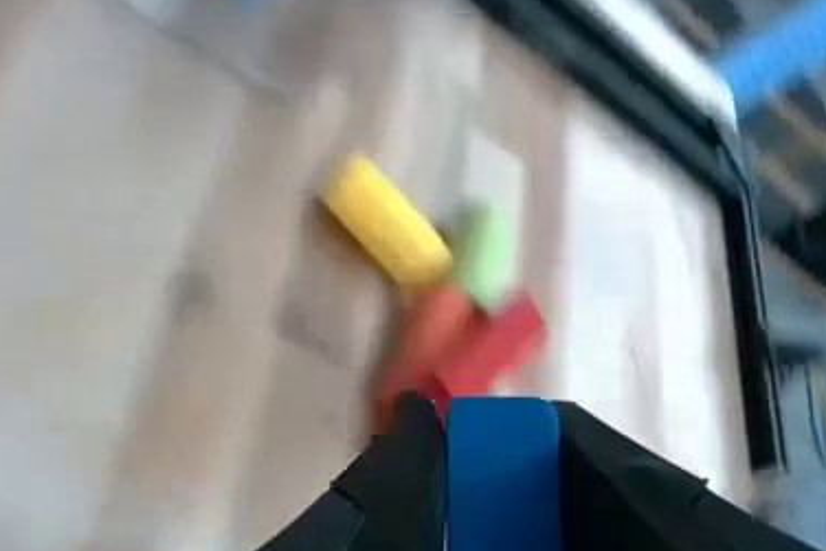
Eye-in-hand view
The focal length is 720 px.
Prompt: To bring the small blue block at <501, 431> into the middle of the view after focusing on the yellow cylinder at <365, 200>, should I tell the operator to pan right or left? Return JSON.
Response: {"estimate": "right"}

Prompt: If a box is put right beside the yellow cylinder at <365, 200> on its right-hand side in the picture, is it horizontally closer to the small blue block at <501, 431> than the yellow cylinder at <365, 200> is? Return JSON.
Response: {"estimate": "yes"}

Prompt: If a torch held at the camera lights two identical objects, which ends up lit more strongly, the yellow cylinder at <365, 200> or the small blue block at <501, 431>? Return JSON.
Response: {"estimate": "the small blue block"}

